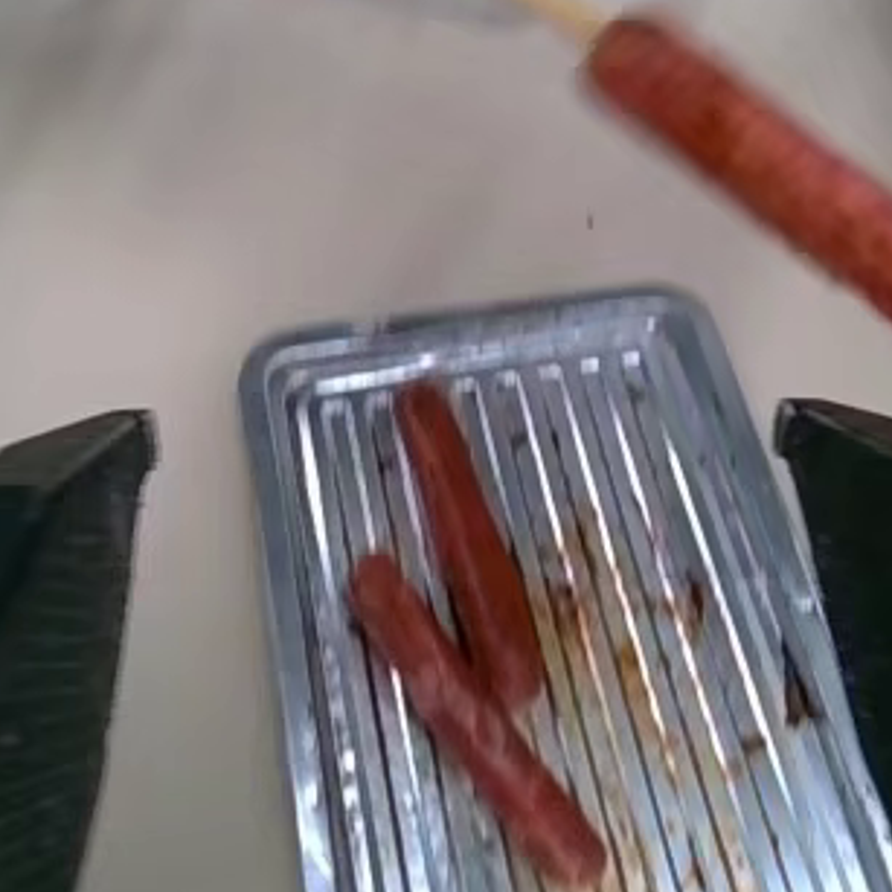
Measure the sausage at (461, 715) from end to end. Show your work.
Real span ≈ 9.0 cm
Opposite edges: (353, 571), (589, 885)
Span in the image = √((589 − 353)² + (885 − 571)²) = 393 px
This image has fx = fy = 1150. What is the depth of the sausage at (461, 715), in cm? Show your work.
Depth = focal length × real span ÷ span in the image = 1150 × 9.0 ÷ 393 = 26.3 cm
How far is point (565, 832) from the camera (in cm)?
25.6
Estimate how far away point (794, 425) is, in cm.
10.3
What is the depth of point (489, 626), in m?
0.28
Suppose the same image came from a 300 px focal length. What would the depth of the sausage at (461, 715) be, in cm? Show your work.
Depth = focal length × real span ÷ span in the image = 300 × 9.0 ÷ 393 = 6.9 cm
